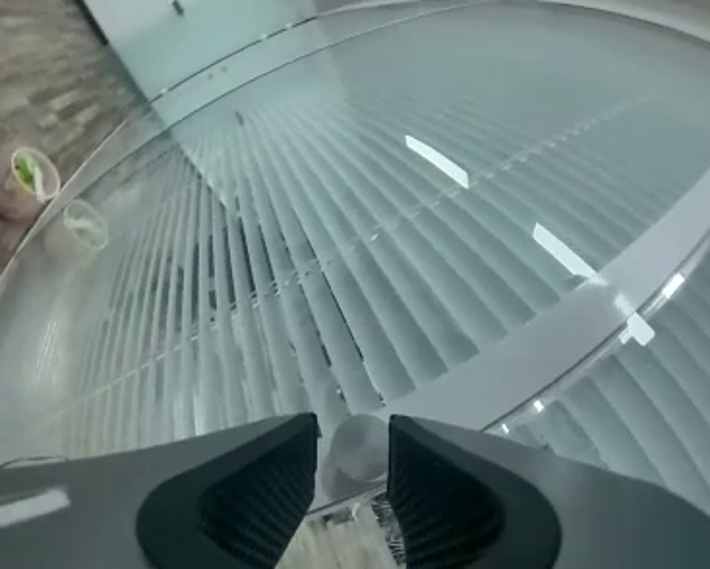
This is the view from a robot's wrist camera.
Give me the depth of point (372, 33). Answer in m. roughly 0.749 m
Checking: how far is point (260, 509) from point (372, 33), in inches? roughly 43.1 in
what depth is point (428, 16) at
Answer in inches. roughly 29.5 in
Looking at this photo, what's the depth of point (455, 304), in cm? roughly 18.9 cm
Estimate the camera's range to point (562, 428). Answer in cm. roughly 12.3 cm
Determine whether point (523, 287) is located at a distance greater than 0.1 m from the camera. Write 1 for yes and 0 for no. 1
